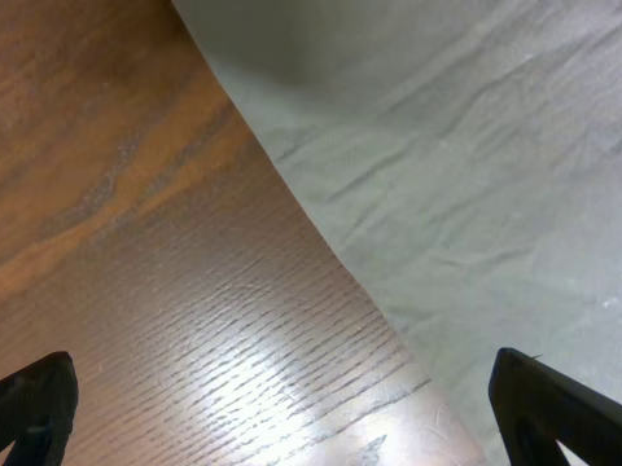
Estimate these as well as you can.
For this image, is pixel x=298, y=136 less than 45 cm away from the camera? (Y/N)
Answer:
Y
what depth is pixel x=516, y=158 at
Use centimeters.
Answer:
The camera is 20.2 cm from pixel x=516, y=158.
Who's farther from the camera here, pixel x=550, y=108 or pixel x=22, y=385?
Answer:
Pixel x=550, y=108 sits farther back.
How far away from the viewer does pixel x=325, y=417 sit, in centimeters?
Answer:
About 23.2 cm from the camera.
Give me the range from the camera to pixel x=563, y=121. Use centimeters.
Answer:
19.7 cm.
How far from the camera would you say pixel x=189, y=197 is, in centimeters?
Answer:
The camera is 20.5 cm from pixel x=189, y=197.
